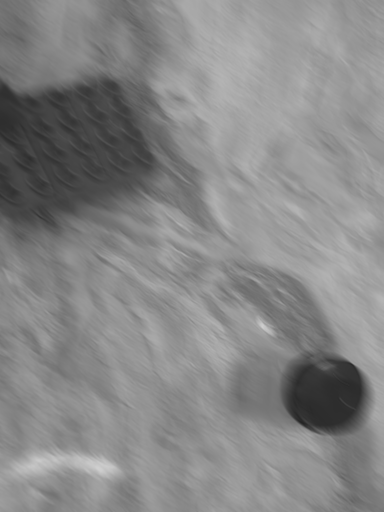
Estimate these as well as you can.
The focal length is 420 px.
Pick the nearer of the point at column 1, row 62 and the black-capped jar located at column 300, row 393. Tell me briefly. The black-capped jar located at column 300, row 393, it seems.
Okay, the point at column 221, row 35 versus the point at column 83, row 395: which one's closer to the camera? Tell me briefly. The point at column 83, row 395, it seems.
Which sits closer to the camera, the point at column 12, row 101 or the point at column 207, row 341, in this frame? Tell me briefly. That would be the point at column 12, row 101.
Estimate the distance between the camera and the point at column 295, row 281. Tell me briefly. 13.7 inches or so.
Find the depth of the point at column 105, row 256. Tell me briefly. Close to 12.5 inches.
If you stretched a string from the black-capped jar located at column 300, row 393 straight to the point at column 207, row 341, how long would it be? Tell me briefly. Close to 4.4 inches.
